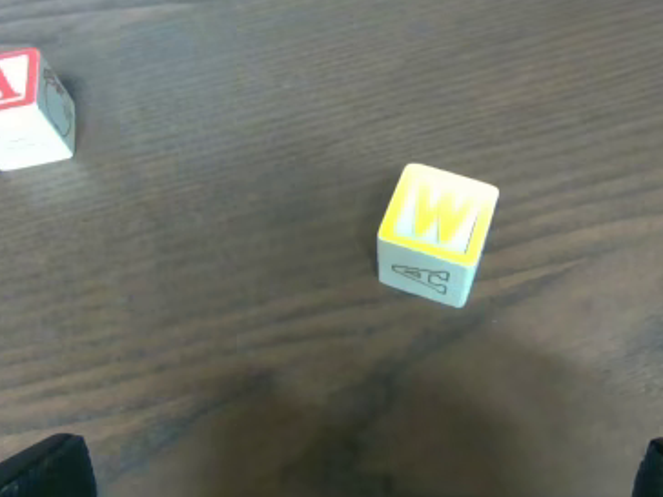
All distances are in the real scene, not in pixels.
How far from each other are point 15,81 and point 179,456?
0.481ft

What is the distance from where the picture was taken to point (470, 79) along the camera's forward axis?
24.0 centimetres

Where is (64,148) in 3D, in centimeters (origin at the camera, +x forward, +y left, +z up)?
(23.2, 10.2, 3.8)

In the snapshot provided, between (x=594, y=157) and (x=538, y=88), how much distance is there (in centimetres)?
3.9

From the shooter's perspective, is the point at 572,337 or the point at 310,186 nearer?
the point at 572,337

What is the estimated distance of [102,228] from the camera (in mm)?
220

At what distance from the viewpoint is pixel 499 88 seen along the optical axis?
0.777 ft

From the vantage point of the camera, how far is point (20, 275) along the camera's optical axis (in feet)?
0.700

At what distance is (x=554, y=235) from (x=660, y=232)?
0.120ft

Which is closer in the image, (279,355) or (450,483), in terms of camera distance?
(450,483)

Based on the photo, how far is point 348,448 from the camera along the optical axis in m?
0.174

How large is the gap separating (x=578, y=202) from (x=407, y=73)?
88mm

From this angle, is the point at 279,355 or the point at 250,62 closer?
the point at 279,355

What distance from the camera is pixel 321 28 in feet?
0.859

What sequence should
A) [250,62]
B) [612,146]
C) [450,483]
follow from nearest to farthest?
[450,483] → [612,146] → [250,62]

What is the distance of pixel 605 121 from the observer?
22.4 centimetres

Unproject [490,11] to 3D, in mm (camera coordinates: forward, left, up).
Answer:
(258, -70, 104)

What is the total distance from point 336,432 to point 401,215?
0.068 metres

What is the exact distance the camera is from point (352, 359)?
7.37 inches

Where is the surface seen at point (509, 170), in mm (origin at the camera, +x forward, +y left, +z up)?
(217, -66, 29)

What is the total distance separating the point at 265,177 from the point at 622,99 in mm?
143

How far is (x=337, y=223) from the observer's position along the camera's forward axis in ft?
0.697

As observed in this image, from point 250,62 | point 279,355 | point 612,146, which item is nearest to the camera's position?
point 279,355
